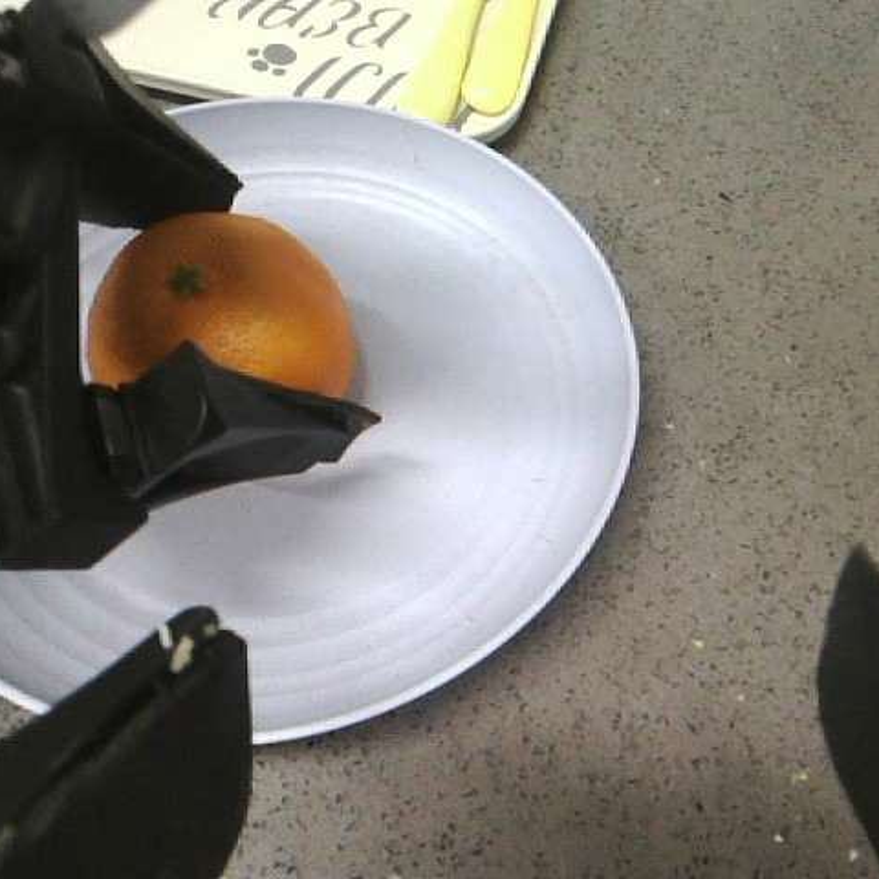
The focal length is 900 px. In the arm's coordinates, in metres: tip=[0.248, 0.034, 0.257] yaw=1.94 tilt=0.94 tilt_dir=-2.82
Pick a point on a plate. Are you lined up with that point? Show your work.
Plate: pixel (372, 572)
Going straight down, the gripper lands at: (502, 845)
Error right in the picture ≈ -0.039 m
Error up in the picture ≈ 0.075 m
Picture right, in the arm's axes = (cos(yaw), sin(yaw)) = (cos(1.94), sin(1.94)) = (-0.361, 0.933)
Picture up, in the arm's axes = (-sin(yaw), cos(yaw)) = (-0.933, -0.361)
Move = error right × picture right + error up × picture up = -0.039 × (-0.361, 0.933) + 0.075 × (-0.933, -0.361) = (-0.056, -0.063) m
New position = tip + move = (0.248, 0.034) + (-0.056, -0.063) = (0.192, -0.029) m
Length of the move = √((-0.056)² + (-0.063)²) = 0.084 m
Lined up (within 0.02 m)? 0.084 ≥ 0.02, so no
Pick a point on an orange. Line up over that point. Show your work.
Orange: pixel (229, 282)
Going straight down, the gripper lands at: (502, 845)
Error right in the picture ≈ -0.075 m
Error up in the picture ≈ 0.130 m
Picture right, in the arm's axes = (cos(yaw), sin(yaw)) = (cos(1.94), sin(1.94)) = (-0.361, 0.933)
Picture up, in the arm's axes = (-sin(yaw), cos(yaw)) = (-0.933, -0.361)
Move = error right × picture right + error up × picture up = -0.075 × (-0.361, 0.933) + 0.130 × (-0.933, -0.361) = (-0.094, -0.117) m
New position = tip + move = (0.248, 0.034) + (-0.094, -0.117) = (0.154, -0.083) m
Length of the move = √((-0.094)² + (-0.117)²) = 0.150 m
Lined up to begin with (within 0.02 m)? 0.150 ≥ 0.02, so no
